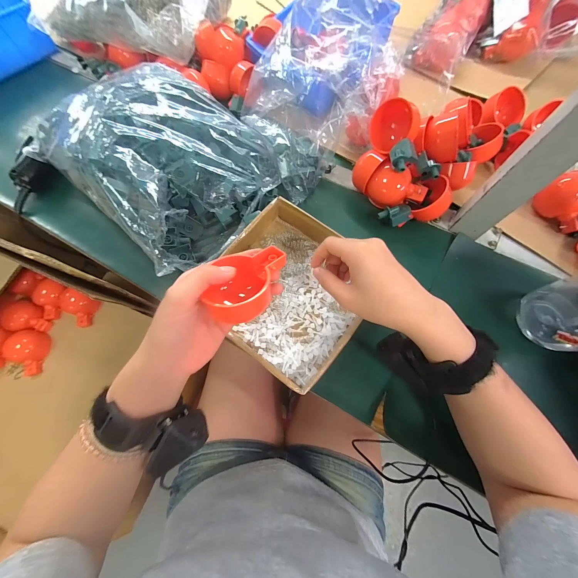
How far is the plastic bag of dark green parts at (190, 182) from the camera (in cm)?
37.4
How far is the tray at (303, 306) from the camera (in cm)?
33.2
